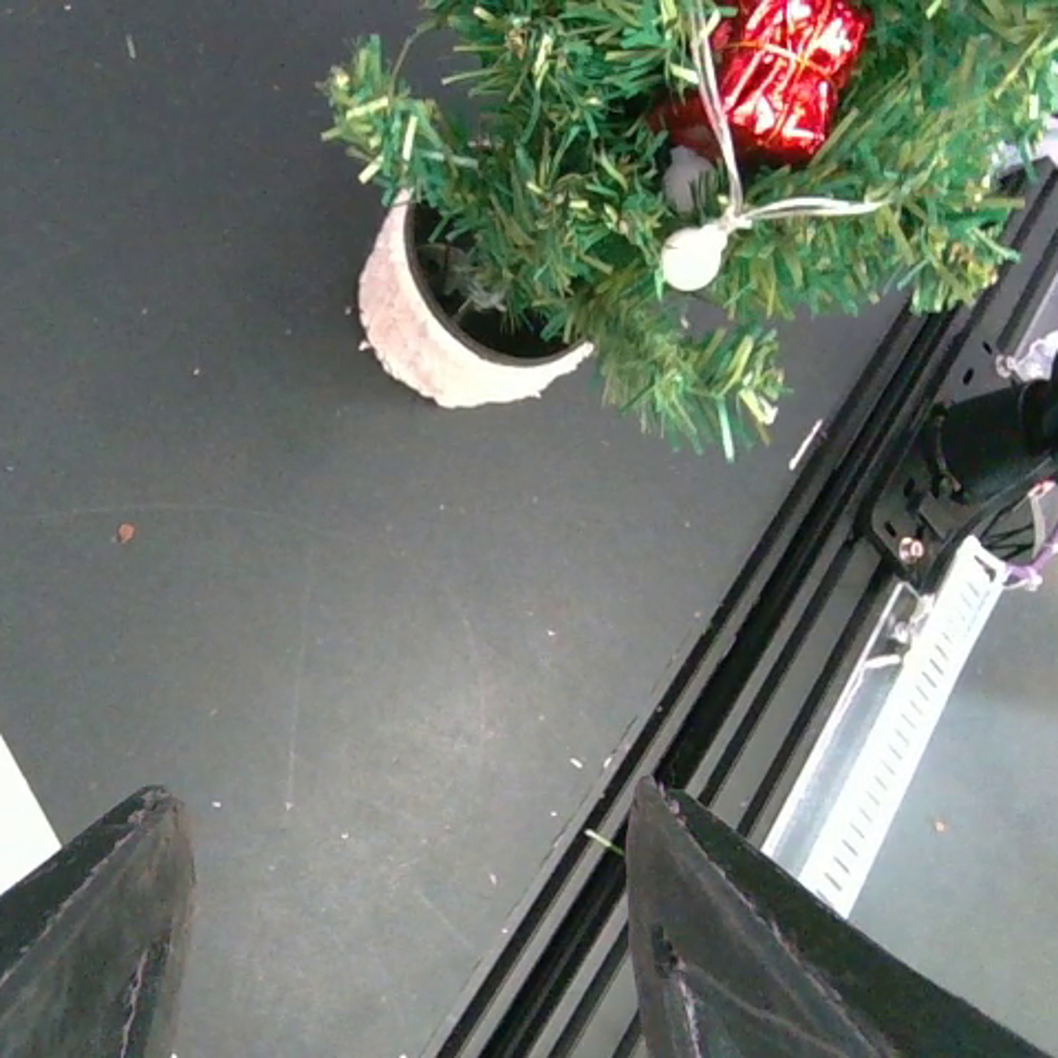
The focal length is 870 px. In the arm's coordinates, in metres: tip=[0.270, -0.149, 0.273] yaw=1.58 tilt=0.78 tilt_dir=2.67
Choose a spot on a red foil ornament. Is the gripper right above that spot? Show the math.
Red foil ornament: at (787, 54)
Going straight down, the gripper lands at: (135, 758)
Offset right in the image ≈ 0.104 m
Offset up in the image ≈ 0.163 m
Image right, in the arm's axes = (cos(yaw), sin(yaw)) = (cos(1.58), sin(1.58)) = (-0.009, 1.000)
Image up, in the arm's axes = (-sin(yaw), cos(yaw)) = (-1.000, -0.009)
Move = offset right × image right + offset up × image up = 0.104 × (-0.009, 1.000) + 0.163 × (-1.000, -0.009) = (-0.164, 0.103) m
New position = tip + move = (0.270, -0.149) + (-0.164, 0.103) = (0.106, -0.046) m
Length of the move = √((-0.164)² + 0.103²) = 0.194 m
Lined up (within 0.02 m)? 0.194 ≥ 0.02, so no
